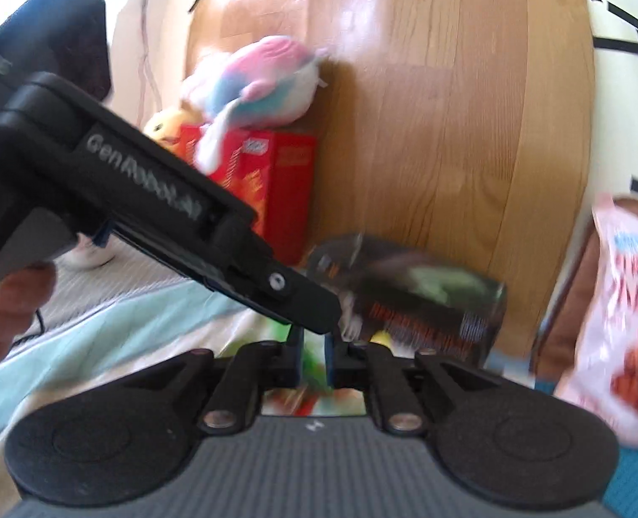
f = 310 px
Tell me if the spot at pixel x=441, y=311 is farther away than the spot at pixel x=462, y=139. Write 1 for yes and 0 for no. 0
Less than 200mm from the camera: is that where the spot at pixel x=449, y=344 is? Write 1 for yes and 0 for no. 0
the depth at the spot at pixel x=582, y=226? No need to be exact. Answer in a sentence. From the lens, the spot at pixel x=582, y=226 is about 258mm away.
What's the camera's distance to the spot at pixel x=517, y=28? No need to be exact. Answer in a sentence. The distance from the camera to the spot at pixel x=517, y=28 is 230mm.
